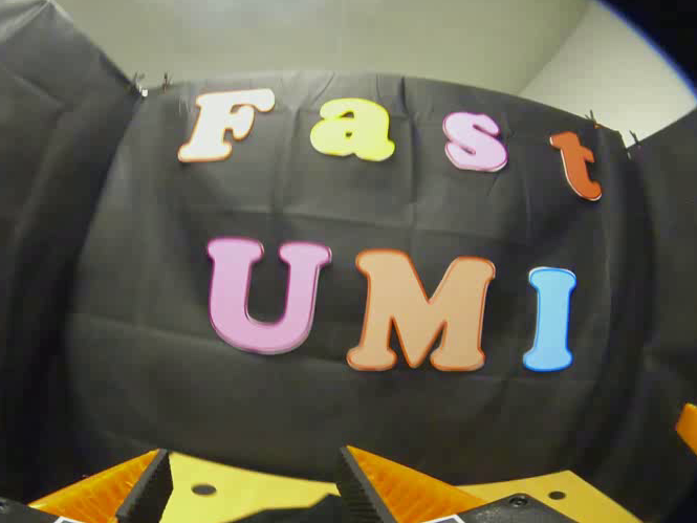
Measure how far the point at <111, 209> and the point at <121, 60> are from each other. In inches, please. 38.0 in
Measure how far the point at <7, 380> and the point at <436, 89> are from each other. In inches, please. 57.4 in
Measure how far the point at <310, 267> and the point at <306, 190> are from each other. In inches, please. 9.1 in
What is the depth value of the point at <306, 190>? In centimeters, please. 82.1 cm
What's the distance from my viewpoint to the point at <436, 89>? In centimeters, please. 88.7 cm
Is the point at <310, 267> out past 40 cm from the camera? Yep
